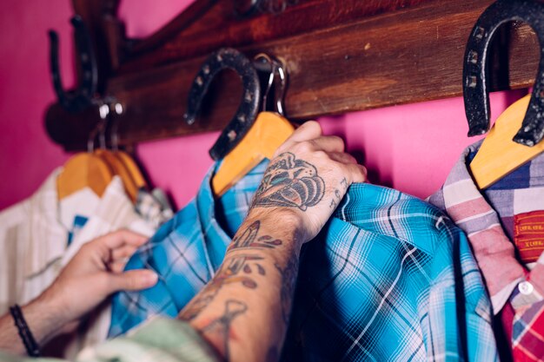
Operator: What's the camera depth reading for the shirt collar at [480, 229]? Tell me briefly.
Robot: I'd say 771 mm.
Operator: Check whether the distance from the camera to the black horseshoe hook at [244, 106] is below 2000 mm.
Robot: Yes.
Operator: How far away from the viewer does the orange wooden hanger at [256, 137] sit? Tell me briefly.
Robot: Somewhere near 919 mm.
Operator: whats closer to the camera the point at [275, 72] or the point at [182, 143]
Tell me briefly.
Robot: It's the point at [275, 72].
